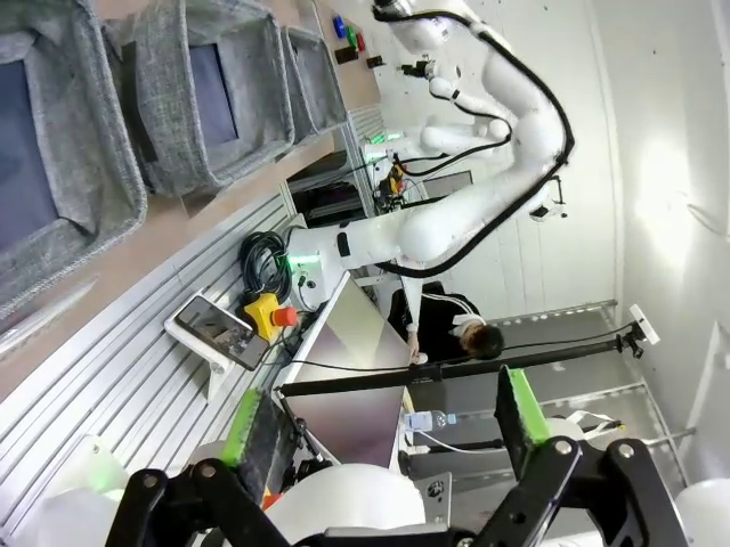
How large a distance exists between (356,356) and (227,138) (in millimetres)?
704

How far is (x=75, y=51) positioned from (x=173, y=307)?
429 millimetres

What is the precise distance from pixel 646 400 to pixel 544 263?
5.432 ft

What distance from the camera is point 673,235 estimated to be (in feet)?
7.433

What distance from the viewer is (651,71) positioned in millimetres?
1956

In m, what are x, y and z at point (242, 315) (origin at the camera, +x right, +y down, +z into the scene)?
(-0.240, 0.069, 0.784)

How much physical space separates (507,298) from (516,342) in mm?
468

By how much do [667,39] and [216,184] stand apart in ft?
8.560

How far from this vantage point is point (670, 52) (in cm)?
164.9

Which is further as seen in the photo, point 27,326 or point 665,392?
point 665,392

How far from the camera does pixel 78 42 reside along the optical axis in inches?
9.75

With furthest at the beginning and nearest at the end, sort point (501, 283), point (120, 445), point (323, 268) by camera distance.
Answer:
point (501, 283), point (323, 268), point (120, 445)

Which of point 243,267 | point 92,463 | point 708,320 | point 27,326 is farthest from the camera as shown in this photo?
point 708,320

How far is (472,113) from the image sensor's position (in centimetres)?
186.7

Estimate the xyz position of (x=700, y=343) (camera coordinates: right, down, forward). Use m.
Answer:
(2.179, 0.413, 2.013)

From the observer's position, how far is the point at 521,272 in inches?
152.58

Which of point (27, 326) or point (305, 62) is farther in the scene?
point (305, 62)

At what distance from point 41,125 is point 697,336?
3.090 metres

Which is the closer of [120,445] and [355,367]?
[120,445]

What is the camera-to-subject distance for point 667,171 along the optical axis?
2158 mm

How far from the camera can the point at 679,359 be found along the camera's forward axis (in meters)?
2.350

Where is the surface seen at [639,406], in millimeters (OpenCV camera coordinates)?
(2199, 1013, 2681)

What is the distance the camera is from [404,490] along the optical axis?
0.268m
